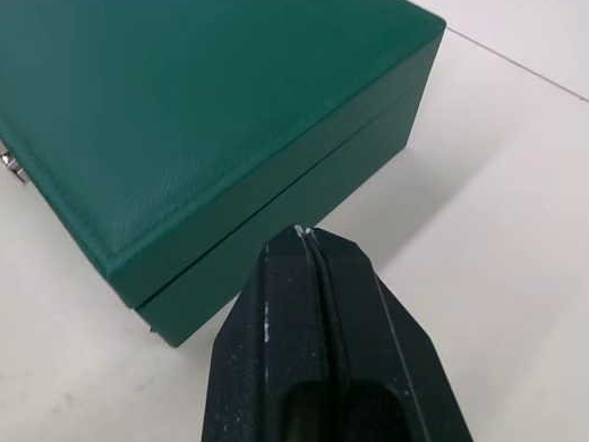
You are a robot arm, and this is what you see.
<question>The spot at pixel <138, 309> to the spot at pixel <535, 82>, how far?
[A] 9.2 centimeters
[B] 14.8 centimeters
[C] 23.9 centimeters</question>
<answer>[C] 23.9 centimeters</answer>
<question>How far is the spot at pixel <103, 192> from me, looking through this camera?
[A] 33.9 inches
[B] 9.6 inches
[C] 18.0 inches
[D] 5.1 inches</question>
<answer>[D] 5.1 inches</answer>
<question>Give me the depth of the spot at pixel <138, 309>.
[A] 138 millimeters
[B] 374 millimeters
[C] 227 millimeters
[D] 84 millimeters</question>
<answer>[A] 138 millimeters</answer>
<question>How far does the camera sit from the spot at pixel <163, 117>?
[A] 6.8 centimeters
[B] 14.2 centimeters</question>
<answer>[B] 14.2 centimeters</answer>
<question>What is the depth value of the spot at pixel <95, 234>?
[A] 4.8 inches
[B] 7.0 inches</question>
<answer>[A] 4.8 inches</answer>
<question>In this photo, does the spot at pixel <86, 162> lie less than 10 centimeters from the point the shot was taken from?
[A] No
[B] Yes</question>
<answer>[A] No</answer>
